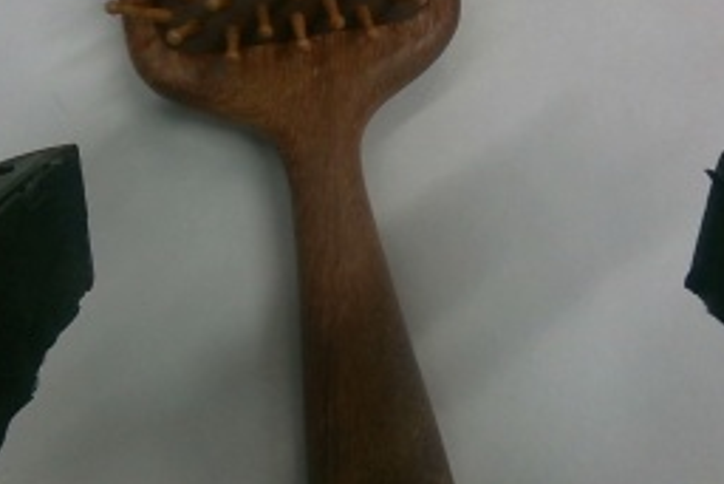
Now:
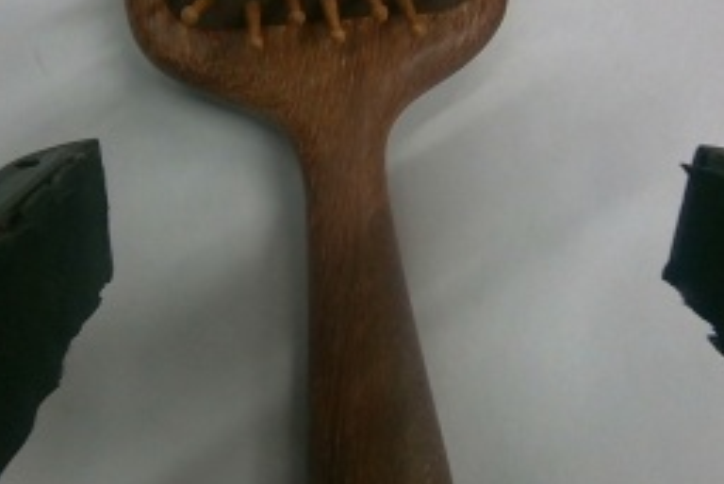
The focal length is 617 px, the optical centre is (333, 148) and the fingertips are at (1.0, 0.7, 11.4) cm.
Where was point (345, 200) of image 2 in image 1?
[325, 192]
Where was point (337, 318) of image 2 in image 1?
[323, 298]
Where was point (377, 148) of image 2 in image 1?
[351, 145]
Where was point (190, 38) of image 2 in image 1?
[181, 62]
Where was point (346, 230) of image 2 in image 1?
[327, 218]
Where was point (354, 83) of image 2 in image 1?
[326, 90]
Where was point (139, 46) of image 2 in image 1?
[138, 73]
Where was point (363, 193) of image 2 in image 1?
[340, 184]
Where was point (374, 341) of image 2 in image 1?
[358, 316]
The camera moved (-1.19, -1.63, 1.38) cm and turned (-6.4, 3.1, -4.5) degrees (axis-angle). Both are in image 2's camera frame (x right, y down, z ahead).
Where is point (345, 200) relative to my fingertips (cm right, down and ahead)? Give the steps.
Match in image 1: (325, 192)
Lens distortion: small
With the camera's turn undone = (325, 192) rotated by (6.4, -3.1, 4.5) degrees = (291, 121)
Shift in y = 121 - 200 = -79 px
Pixels from centre = 121 - 148 = -27 px
Depth = (focal length * move down - pixels from centre * move ahead) / shift = (617 * (-1.63) - (-27) * 1.38) / (-79) = (-1005.71 - (-37.26)) / (-79) = -968.45 / (-79) = 12.3 cm
Right of the camera = (x - centre x) * depth / focal length = (345 - 333) * 12.3 / 617 = 0.2 cm
Down from the camera = (y - centre y) * depth / focal length = (200 - 148) * 12.3 / 617 = 1.0 cm
From the fingertips = (right, down, depth) - fingertips = (0.2, 1.0, 12.3) - (1.0, 0.7, 11.4) = (-0.8, 0.3, 0.9) cm
Would the fingertips close on that exact spot? maybe
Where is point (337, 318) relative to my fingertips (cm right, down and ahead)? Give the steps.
Match in image 1: (323, 298)
Lens distortion: small
With the camera's turn undone = (323, 298) rotated by (6.4, -3.1, 4.5) degrees = (281, 225)
Shift in y = 225 - 318 = -93 px
Pixels from centre = 225 - 148 = 77 px
Depth = (focal length * move down - pixels from centre * move ahead) / shift = (617 * (-1.63) - 77 * 1.38) / (-93) = (-1005.71 - 106.26) / (-93) = -1111.97 / (-93) = 12.0 cm
Right of the camera = (x - centre x) * depth / focal length = (337 - 333) * 12.0 / 617 = 0.1 cm
Down from the camera = (y - centre y) * depth / focal length = (318 - 148) * 12.0 / 617 = 3.3 cm
From the fingertips = (right, down, depth) - fingertips = (0.1, 3.3, 12.0) - (1.0, 0.7, 11.4) = (-0.9, 2.6, 0.6) cm
Would the fingertips close on that exact spot? no
